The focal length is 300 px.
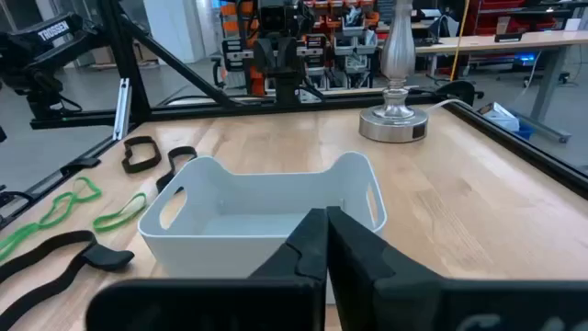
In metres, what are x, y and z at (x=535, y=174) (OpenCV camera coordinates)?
(0.326, 0.010, 0.401)

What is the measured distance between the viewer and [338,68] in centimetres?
218.5

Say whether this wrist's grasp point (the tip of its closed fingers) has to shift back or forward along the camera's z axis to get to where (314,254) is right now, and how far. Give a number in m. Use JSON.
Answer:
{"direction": "back", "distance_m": 0.040}

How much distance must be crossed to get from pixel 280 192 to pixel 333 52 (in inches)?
77.04

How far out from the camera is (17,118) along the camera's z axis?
3655 mm

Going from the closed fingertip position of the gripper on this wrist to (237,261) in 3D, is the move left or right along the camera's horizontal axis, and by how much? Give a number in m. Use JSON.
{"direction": "left", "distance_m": 0.054}

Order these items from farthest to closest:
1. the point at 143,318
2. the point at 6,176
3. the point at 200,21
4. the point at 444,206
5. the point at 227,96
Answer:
the point at 200,21 → the point at 6,176 → the point at 227,96 → the point at 444,206 → the point at 143,318

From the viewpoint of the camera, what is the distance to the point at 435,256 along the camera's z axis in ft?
0.938

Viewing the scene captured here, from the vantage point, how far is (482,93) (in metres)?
3.038

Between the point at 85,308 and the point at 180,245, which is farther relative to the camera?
the point at 85,308

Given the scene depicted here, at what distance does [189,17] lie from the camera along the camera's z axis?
471.0cm

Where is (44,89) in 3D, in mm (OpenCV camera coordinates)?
(-591, -182, 693)

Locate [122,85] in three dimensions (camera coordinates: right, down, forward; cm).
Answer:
(-38.6, -18.0, 65.9)

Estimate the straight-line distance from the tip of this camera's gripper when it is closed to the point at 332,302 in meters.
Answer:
0.166

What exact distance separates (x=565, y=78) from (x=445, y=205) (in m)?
4.205

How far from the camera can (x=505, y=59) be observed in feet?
11.181

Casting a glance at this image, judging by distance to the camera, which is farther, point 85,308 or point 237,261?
point 85,308

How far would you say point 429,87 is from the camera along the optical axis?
71.2 centimetres

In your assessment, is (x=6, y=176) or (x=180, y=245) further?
(x=6, y=176)

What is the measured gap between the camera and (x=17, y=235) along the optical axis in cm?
35.1

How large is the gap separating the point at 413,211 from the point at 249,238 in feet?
0.732

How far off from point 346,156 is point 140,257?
0.242 m

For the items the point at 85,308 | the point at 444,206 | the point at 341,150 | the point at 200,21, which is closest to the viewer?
the point at 85,308

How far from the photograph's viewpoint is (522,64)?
11.064 feet

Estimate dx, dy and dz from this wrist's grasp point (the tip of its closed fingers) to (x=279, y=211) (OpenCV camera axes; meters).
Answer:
(-0.029, 0.034, 0.245)

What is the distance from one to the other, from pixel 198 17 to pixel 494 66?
4309 mm
